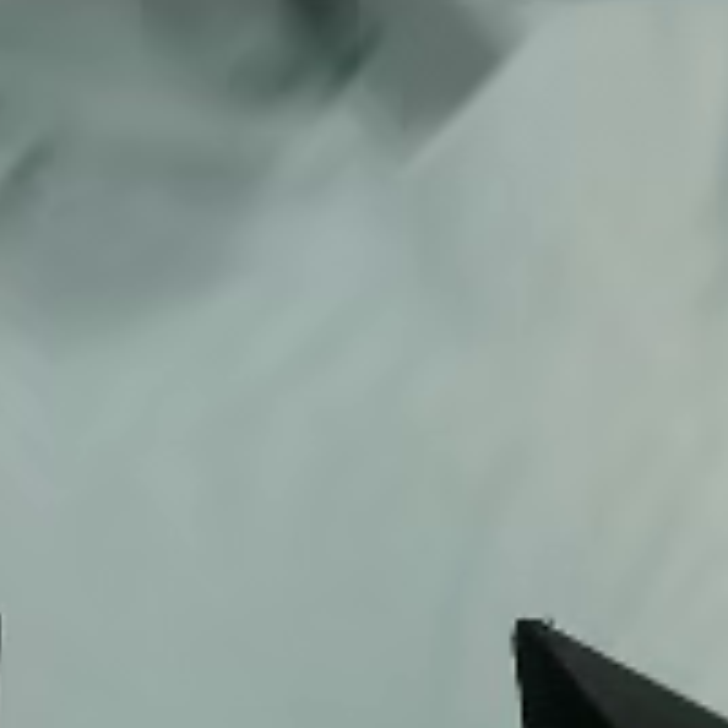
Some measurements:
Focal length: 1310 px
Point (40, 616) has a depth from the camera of 29 centimeters.
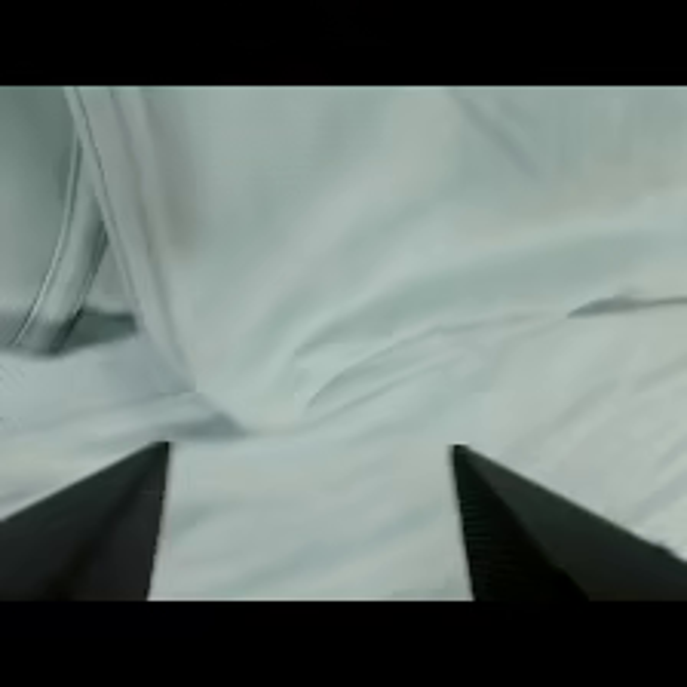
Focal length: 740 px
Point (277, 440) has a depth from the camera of 25 centimeters.
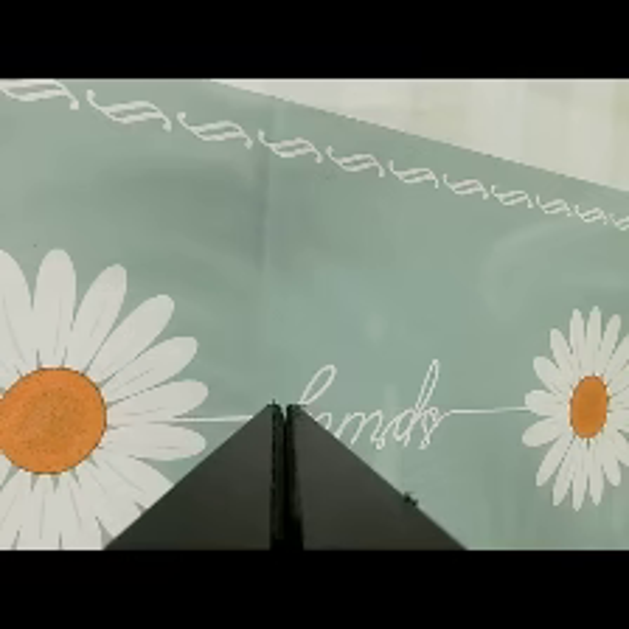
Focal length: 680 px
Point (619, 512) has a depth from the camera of 43 centimeters.
